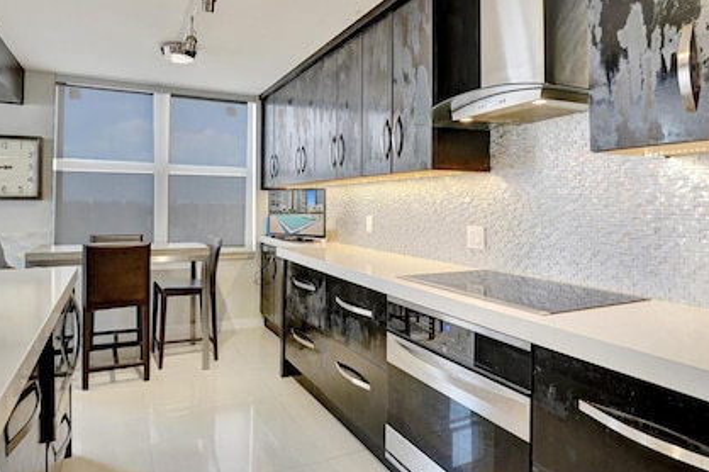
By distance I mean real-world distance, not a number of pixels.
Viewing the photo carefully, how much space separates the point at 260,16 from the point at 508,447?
7.92 ft

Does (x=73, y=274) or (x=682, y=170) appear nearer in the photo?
(x=682, y=170)

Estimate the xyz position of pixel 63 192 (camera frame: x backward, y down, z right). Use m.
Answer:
(-3.89, -0.39, -2.58)

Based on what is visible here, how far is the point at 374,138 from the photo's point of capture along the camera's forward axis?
2699mm

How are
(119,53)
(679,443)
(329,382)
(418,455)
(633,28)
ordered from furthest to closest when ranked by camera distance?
(119,53)
(329,382)
(418,455)
(633,28)
(679,443)

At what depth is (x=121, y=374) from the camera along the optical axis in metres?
3.31

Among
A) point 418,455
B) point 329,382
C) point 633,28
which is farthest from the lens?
point 329,382

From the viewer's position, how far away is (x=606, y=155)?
1.78 m

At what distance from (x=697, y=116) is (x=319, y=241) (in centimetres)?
297

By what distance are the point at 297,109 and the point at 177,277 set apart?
191 centimetres

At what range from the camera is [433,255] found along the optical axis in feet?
8.97

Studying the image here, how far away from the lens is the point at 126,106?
4.11 m

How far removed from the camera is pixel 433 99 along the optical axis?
7.19 feet

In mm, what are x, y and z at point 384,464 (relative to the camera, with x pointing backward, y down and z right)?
(-2273, 1042, 123)

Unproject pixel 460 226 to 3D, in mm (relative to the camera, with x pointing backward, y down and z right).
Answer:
(-2535, -61, 549)

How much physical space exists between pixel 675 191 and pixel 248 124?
3876mm

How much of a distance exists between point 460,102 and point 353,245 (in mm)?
1814

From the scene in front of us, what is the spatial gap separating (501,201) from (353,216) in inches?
59.5

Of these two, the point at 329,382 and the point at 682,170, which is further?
the point at 329,382

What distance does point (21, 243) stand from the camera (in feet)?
12.1

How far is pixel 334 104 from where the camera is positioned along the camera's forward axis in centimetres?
314

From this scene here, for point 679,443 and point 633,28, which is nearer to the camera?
point 679,443

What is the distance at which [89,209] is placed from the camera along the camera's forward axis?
13.2 ft
